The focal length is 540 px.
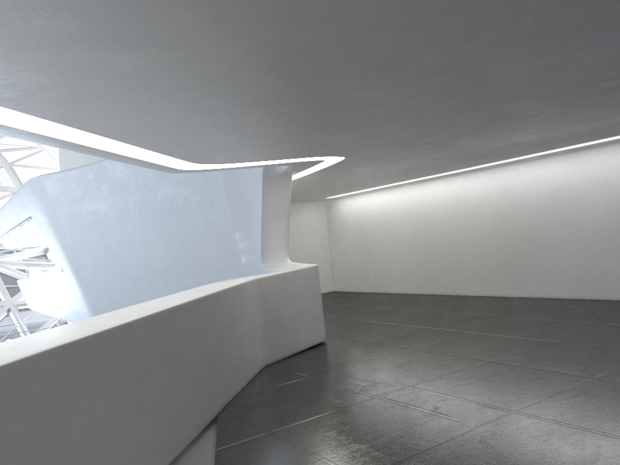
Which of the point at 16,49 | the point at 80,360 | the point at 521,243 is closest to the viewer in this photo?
the point at 16,49

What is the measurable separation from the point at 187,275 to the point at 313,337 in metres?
6.69

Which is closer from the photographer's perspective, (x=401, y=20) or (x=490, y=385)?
(x=401, y=20)

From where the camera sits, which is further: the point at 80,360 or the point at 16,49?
the point at 80,360

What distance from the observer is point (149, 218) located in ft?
57.6

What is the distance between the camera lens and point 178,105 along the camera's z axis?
17.8ft

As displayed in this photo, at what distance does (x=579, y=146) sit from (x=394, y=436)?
1010 centimetres

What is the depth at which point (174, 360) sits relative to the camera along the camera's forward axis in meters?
6.35

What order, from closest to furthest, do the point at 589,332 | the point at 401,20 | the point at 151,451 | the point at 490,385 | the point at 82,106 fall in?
the point at 401,20, the point at 82,106, the point at 151,451, the point at 490,385, the point at 589,332

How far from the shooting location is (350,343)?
1141 cm

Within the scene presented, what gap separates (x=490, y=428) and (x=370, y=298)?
12797 mm

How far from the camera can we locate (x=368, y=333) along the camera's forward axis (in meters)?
12.3

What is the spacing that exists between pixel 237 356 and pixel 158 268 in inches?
379

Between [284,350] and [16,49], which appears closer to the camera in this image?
[16,49]

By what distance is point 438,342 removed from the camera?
418 inches

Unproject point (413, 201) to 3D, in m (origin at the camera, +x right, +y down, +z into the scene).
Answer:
(3.57, -1.07, 18.47)

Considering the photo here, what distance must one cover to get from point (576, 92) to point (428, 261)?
440 inches

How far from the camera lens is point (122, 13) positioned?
10.9ft

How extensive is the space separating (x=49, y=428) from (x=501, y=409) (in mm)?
4985

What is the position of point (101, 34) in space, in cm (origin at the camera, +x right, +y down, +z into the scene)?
(-139, -132, 358)

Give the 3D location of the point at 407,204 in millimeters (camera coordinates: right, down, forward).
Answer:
(3408, -960, 18715)

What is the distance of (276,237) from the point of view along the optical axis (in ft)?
44.1

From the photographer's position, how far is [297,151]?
30.6 feet
